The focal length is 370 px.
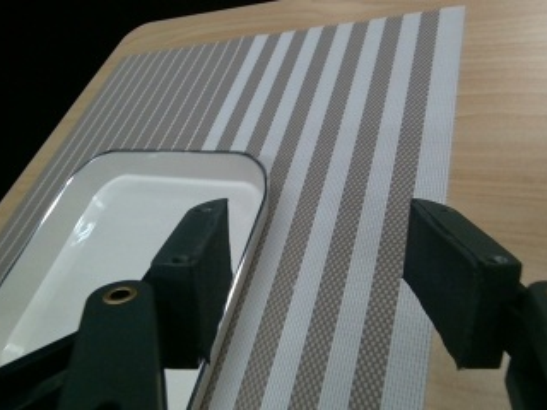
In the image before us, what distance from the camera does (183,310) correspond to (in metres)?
0.075

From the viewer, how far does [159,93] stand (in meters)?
0.301

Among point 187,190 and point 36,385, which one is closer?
point 36,385

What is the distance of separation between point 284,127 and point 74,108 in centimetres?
22.2

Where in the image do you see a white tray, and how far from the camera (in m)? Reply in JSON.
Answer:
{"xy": [105, 231], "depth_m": 0.237}

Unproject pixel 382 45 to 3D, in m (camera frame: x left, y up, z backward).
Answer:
(-0.069, 0.102, -0.234)

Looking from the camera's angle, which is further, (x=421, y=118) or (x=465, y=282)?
(x=421, y=118)

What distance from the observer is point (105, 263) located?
0.728 feet

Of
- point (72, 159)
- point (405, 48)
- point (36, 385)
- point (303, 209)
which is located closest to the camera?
point (36, 385)

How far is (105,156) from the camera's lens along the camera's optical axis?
0.817 feet

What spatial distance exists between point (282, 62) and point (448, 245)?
21.6 cm

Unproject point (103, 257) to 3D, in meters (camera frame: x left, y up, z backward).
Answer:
(0.101, -0.031, -0.225)

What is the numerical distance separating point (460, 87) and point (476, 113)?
0.067 ft

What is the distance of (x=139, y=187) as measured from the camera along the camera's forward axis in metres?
0.247

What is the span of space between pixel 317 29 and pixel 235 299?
20.1 centimetres

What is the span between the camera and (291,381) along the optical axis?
0.486 feet

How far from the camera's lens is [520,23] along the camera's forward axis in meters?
0.201

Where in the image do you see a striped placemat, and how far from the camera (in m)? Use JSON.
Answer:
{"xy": [354, 171], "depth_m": 0.190}

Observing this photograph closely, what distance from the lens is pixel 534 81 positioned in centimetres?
17.8
